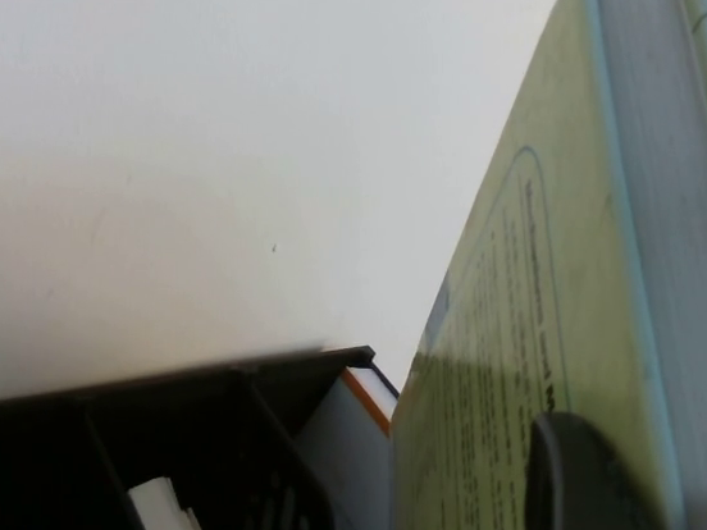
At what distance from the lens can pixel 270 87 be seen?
0.270 m

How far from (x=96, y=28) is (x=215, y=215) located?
0.086 metres

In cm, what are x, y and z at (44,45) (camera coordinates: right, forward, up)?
(-8.9, 22.5, 6.3)

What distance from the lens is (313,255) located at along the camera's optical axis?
13.25 inches

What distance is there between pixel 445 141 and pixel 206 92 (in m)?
0.117

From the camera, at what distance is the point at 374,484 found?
1.181 feet

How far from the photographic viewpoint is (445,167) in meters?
0.348

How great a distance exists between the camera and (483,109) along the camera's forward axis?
1.103 feet

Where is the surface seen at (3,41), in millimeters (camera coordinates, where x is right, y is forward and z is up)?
(-98, 219, 63)

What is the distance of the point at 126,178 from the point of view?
265 millimetres

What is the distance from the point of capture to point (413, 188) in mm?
346

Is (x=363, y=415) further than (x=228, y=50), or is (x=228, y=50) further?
(x=363, y=415)

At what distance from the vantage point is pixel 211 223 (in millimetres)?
296

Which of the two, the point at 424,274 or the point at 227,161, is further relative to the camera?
the point at 424,274

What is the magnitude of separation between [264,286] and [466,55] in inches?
4.99

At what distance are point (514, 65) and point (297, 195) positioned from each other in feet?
0.355

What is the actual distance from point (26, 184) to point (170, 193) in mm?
49

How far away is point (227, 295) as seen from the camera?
324 millimetres

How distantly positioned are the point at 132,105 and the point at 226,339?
0.411 ft

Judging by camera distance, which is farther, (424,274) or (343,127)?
(424,274)

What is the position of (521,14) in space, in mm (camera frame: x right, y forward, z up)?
(67, 312, 100)
